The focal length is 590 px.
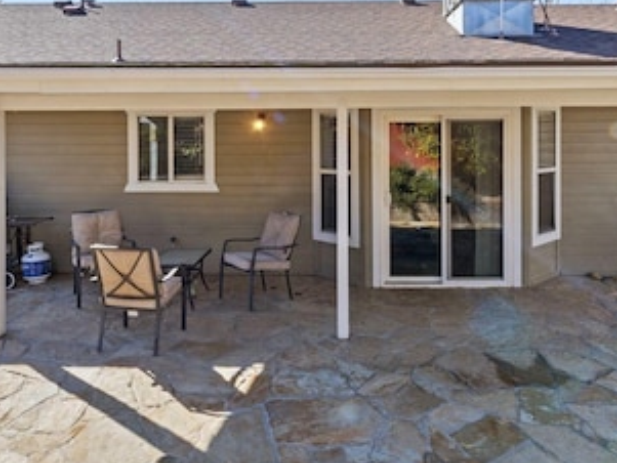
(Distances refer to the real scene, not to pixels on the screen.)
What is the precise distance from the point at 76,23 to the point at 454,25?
5.45 m

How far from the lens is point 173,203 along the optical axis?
25.7ft

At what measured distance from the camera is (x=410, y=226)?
7007 mm

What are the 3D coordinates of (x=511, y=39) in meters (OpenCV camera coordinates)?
(2.55, -2.41, 7.10)

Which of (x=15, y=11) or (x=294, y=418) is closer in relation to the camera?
(x=294, y=418)

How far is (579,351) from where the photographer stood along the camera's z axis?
5.20 meters

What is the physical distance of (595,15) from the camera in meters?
8.43

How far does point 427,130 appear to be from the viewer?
265 inches

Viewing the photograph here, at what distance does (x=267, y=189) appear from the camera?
7.77 m

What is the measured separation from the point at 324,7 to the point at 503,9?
119 inches

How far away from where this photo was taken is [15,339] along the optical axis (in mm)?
5581

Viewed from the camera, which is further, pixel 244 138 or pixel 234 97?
pixel 244 138

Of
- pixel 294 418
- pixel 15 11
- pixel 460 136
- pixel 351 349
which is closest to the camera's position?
pixel 294 418

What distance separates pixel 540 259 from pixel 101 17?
7.11 m

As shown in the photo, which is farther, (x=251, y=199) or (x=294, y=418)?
(x=251, y=199)

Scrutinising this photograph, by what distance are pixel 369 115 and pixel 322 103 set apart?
1.63 meters

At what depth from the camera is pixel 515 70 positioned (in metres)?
4.58

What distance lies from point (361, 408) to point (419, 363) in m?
0.88

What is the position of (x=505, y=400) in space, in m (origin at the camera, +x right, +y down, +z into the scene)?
(1.39, 1.17, 4.33)

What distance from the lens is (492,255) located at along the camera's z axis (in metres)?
7.01

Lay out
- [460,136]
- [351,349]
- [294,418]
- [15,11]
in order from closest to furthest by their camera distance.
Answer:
[294,418] → [351,349] → [460,136] → [15,11]

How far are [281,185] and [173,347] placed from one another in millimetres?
3002

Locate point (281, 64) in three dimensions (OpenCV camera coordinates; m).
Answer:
(-0.22, -1.41, 4.80)
